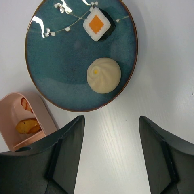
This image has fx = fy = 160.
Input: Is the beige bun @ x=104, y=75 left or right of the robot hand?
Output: Left
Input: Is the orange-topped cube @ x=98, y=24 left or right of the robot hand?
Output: Left
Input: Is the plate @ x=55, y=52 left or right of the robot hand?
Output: Left
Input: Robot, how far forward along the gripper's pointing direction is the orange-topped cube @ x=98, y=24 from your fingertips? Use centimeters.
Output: 16.9 centimeters
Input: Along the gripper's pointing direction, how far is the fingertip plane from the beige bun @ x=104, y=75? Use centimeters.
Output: 10.1 centimeters
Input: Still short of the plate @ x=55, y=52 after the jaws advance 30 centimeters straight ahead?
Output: No
